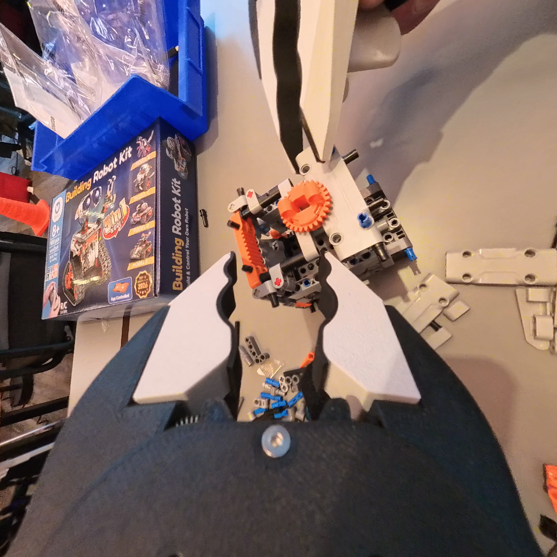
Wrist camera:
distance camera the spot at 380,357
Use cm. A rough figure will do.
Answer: 7
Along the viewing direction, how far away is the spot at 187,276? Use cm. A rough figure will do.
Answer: 29
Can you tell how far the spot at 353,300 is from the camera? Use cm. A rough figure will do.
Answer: 9
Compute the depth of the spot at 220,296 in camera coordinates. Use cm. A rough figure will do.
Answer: 10
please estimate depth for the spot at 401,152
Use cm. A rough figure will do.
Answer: 20
